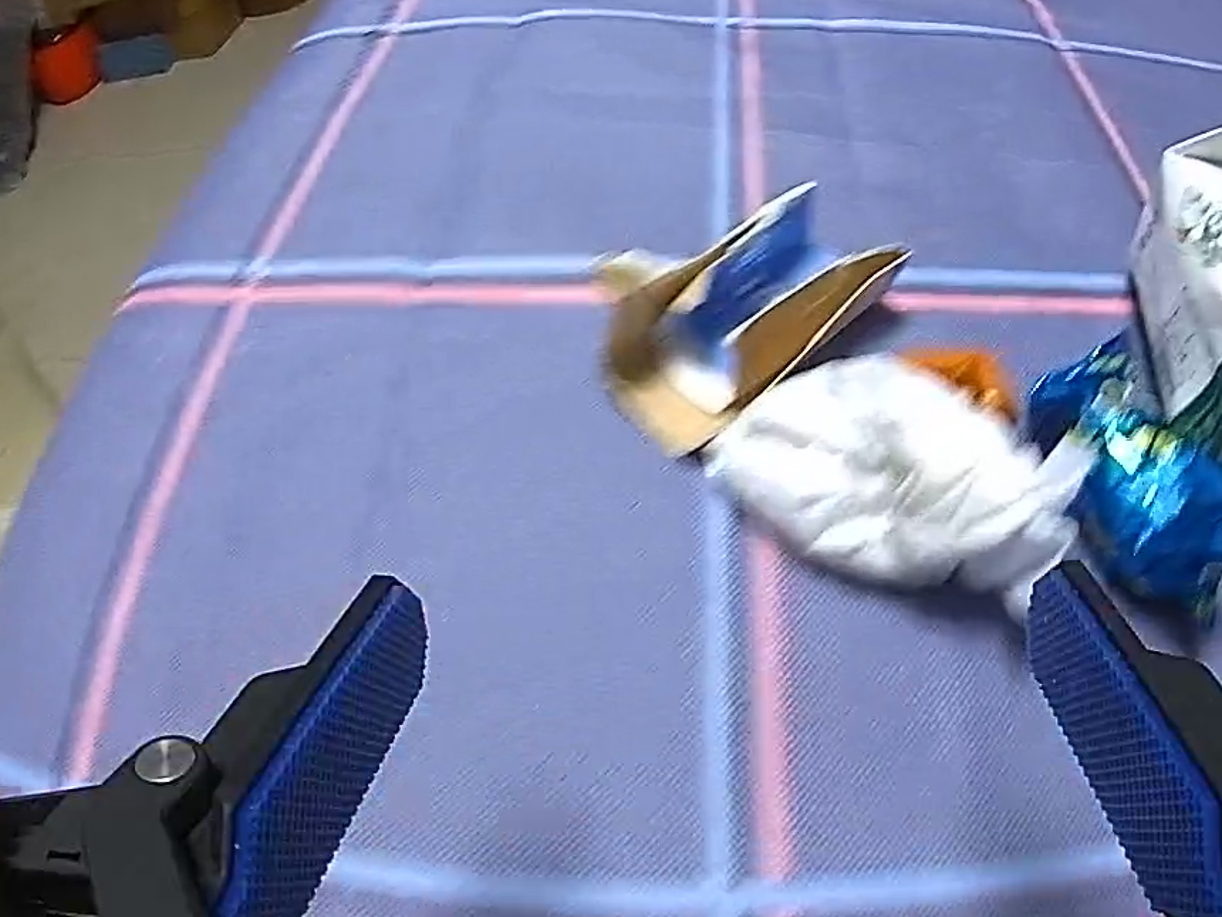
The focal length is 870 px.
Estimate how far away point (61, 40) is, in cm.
164.9
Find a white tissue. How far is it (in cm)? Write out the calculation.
Pixel: (864, 464)
Endpoints: (851, 575), (943, 383)
Apparent span = sqrt((943 - 851)^2 + (575 - 383)^2) = 213 px
Actual span ≈ 4.7 cm
Depth = focal length * actual span / apparent span = 870 * 4.7 / 213 = 19.2 cm
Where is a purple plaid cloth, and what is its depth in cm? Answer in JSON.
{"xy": [729, 887], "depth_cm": 14.8}
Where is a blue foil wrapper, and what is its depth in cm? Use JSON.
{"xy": [1164, 515], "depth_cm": 17.2}
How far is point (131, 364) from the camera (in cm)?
23.0
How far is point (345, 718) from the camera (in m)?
0.086
